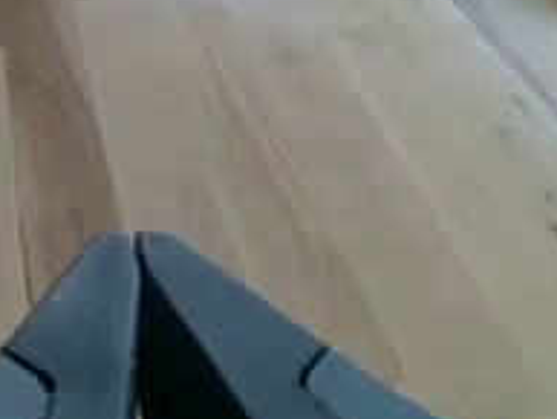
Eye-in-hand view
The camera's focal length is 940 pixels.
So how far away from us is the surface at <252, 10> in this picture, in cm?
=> The camera is 55.6 centimetres from the surface at <252, 10>.
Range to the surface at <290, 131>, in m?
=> 0.469 metres from the camera.
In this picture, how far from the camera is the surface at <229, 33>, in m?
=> The camera is 0.533 metres from the surface at <229, 33>.
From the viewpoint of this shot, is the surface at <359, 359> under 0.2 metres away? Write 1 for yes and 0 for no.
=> 0
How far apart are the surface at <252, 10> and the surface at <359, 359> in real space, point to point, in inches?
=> I get 10.2 inches.
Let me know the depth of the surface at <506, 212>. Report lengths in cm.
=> About 44.1 centimetres from the camera.
